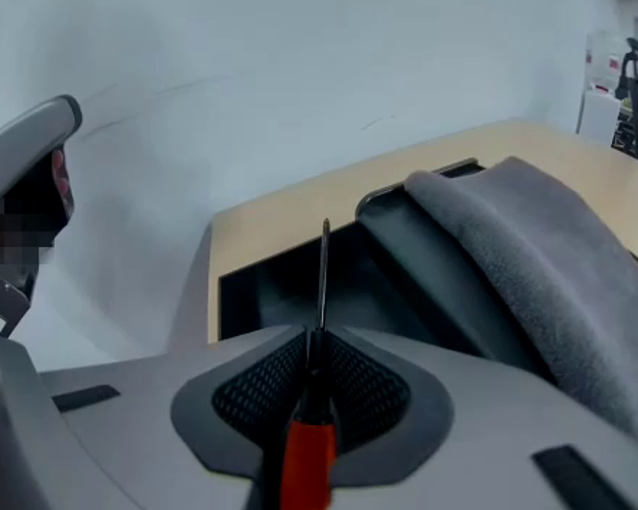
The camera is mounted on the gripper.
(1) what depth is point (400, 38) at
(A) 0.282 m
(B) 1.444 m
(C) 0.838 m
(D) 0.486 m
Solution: A
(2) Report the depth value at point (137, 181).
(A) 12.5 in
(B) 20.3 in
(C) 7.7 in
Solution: A
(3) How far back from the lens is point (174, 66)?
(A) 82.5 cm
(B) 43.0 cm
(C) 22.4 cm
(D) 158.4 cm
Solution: C
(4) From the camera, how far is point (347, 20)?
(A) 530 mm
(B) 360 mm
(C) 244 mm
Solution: C
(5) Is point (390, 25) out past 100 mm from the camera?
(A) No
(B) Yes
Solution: B
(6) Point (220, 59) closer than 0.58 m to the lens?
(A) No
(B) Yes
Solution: B
